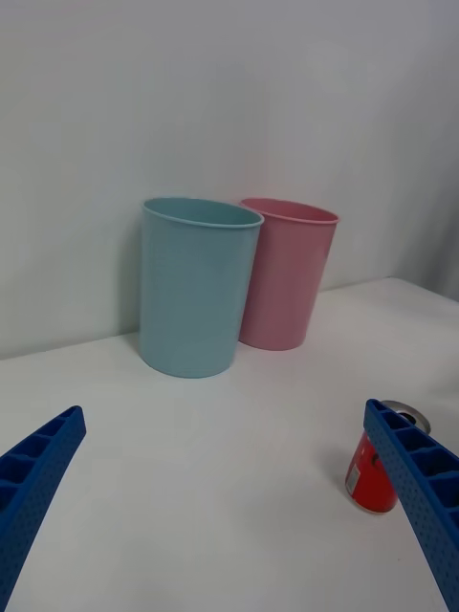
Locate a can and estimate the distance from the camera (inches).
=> [371, 468], 14 inches
